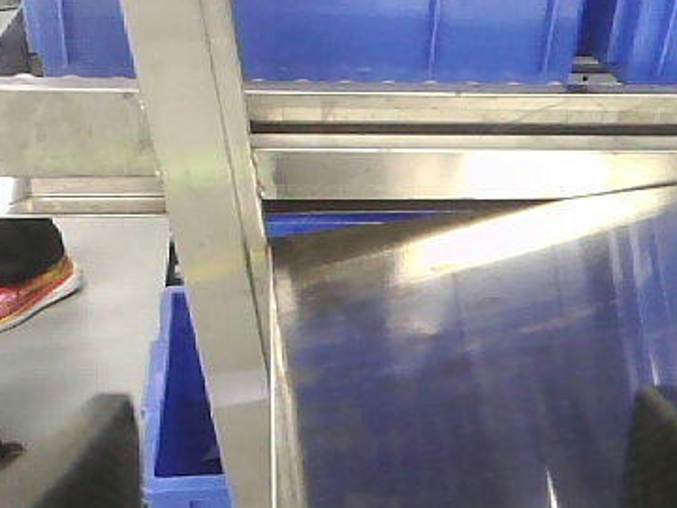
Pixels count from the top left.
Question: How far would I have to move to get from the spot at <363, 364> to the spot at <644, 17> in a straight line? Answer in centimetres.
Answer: Around 39.2 centimeters

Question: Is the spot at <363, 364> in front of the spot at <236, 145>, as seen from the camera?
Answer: Yes

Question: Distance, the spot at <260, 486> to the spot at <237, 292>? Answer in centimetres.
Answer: Around 18.1 centimeters

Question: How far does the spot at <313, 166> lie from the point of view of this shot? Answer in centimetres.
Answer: Around 65.2 centimeters

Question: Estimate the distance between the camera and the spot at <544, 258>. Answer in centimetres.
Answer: Around 61.0 centimeters

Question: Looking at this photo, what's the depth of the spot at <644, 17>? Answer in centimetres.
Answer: Around 72.3 centimeters

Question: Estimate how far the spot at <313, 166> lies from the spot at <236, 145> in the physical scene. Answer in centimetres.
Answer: Around 5.8 centimeters

